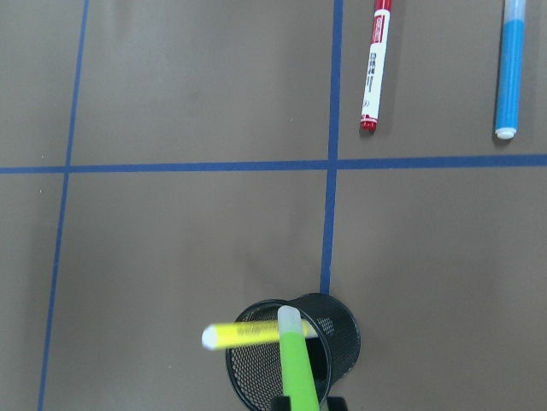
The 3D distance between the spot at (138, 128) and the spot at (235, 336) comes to 34.1 centimetres.
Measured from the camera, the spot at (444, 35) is 36.4 centimetres away.
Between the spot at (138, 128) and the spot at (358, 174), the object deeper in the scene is the spot at (138, 128).
